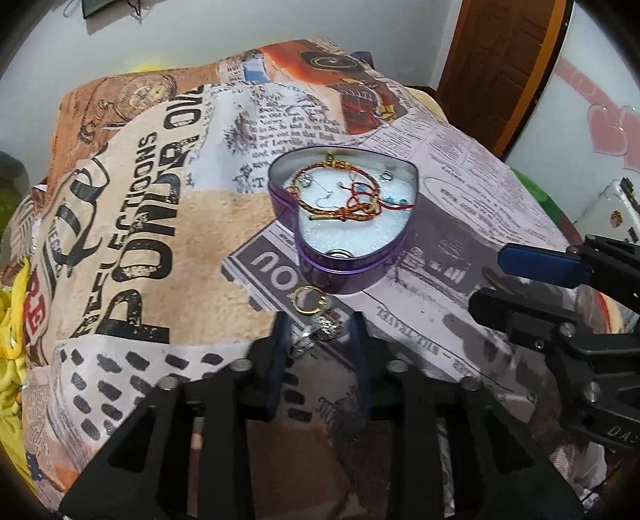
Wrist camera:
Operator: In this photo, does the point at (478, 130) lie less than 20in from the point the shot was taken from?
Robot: no
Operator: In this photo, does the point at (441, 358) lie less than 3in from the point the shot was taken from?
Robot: no
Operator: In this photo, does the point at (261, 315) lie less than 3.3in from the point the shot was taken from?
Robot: no
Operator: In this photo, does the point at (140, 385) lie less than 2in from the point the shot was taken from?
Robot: no
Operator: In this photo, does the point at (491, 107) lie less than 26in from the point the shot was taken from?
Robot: no
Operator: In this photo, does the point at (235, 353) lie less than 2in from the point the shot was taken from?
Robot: no
